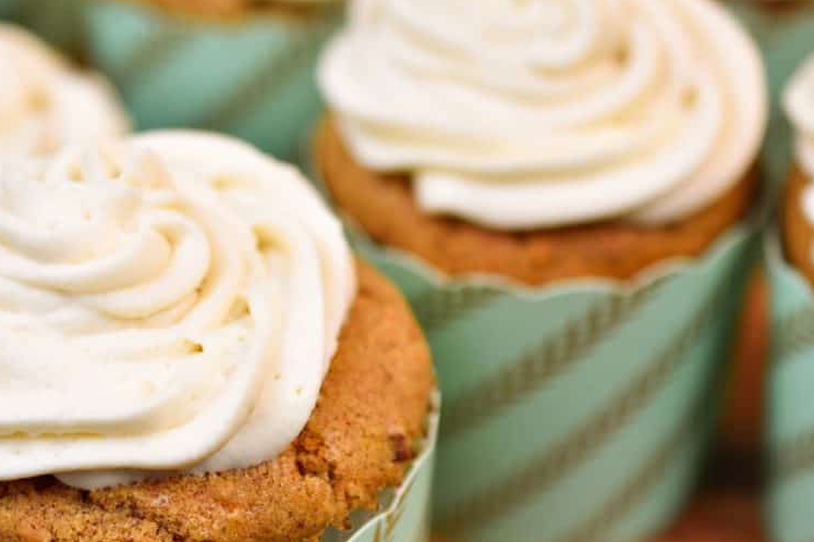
<question>Does a 20 millimetres opening suffice to grasp the striped cupcake wrapper near (574, 399) across its width? (Y/N)</question>
<answer>N.</answer>
<question>Between the white frosting swirl near (125, 313) and the striped cupcake wrapper near (574, 399), which is further from where the shot was taken?</question>
<answer>The striped cupcake wrapper.</answer>
<question>Calculate the distance from the white frosting swirl near (125, 313) to the striped cupcake wrapper near (574, 399).</question>
<answer>77 millimetres.</answer>
